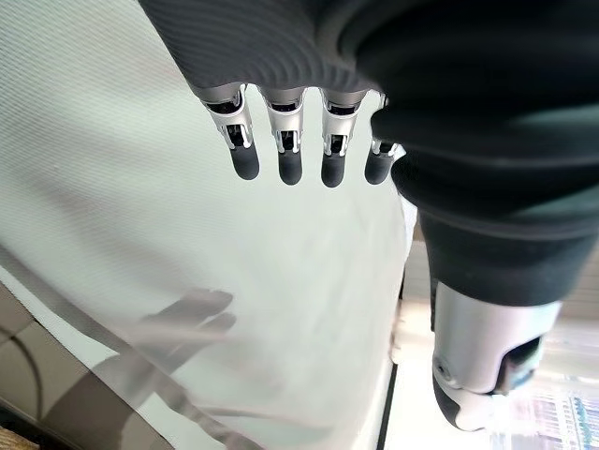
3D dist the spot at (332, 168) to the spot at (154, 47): 5.9 inches
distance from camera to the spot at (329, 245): 13.7 inches
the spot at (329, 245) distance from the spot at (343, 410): 11.7 inches
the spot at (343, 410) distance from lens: 18.8 inches
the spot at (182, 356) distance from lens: 12.0 inches
